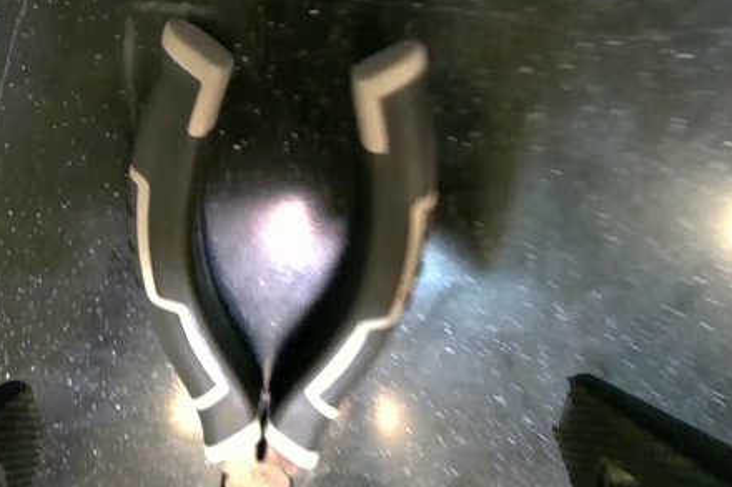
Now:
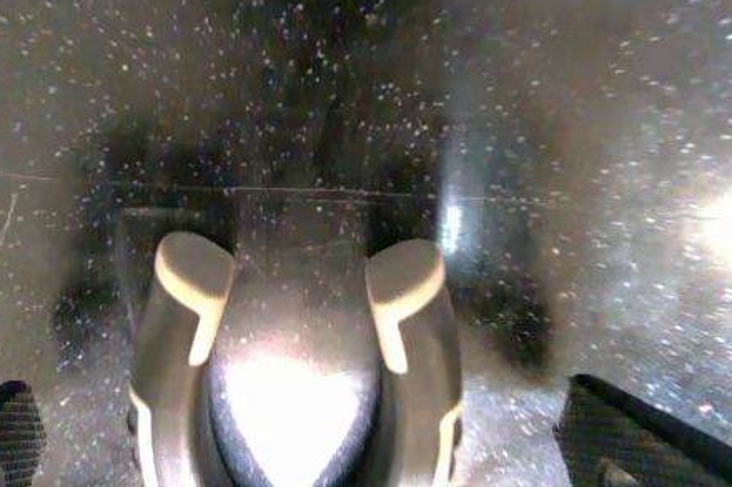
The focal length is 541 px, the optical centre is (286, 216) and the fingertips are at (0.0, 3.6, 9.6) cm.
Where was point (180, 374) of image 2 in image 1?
[179, 147]
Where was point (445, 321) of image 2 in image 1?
[421, 110]
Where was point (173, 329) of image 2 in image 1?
[175, 95]
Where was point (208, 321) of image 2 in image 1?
[209, 89]
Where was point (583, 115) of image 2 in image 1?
out of view
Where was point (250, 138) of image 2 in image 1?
out of view
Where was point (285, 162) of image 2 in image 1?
out of view
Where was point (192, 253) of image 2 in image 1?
[195, 33]
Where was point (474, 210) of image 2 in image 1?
[455, 22]
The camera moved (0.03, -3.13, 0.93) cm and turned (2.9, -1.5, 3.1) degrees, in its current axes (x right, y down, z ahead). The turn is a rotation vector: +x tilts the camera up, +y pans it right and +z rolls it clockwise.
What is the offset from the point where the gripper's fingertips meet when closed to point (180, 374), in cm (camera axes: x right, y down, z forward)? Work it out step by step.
Match in image 1: (179, 147)
Lens distortion: small
Without the rotation = (179, 147) rotated by (-2.9, 1.5, -3.1) degrees = (191, 180)
Parallax in y = 180 - 374 = -194 px
Pixels from centre = 180 - 216 = -36 px
Depth = (focal length * move down - pixels from centre * move ahead) / parallax = (541 * (-3.13) - (-36) * 0.93) / (-194) = (-1693.33 - (-33.48)) / (-194) = -1659.85 / (-194) = 8.6 cm
Right of the camera = (x - centre x) * depth / focal length = (180 - 286) * 8.6 / 541 = -1.7 cm
Down from the camera = (y - centre y) * depth / focal length = (374 - 216) * 8.6 / 541 = 2.5 cm
Offset = (right, down, depth) - fingertips = (-1.7, 2.5, 8.6) - (0.0, 3.6, 9.6) = (-1.7, -1.1, -1.0) cm
Between the fingers? maybe
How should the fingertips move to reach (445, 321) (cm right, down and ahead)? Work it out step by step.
Match in image 1: (421, 110)
Lens distortion: small
Without the rotation = (421, 110) rotated by (-2.9, 1.5, -3.1) degrees = (430, 130)
Parallax in y = 130 - 321 = -191 px
Pixels from centre = 130 - 216 = -86 px
Depth = (focal length * move down - pixels from centre * move ahead) / parallax = (541 * (-3.13) - (-86) * 0.93) / (-191) = (-1693.33 - (-79.98)) / (-191) = -1613.35 / (-191) = 8.4 cm
Right of the camera = (x - centre x) * depth / focal length = (445 - 286) * 8.4 / 541 = 2.5 cm
Down from the camera = (y - centre y) * depth / focal length = (321 - 216) * 8.4 / 541 = 1.6 cm
Offset = (right, down, depth) - fingertips = (2.5, 1.6, 8.4) - (0.0, 3.6, 9.6) = (2.5, -2.0, -1.2) cm
Between the fingers? no
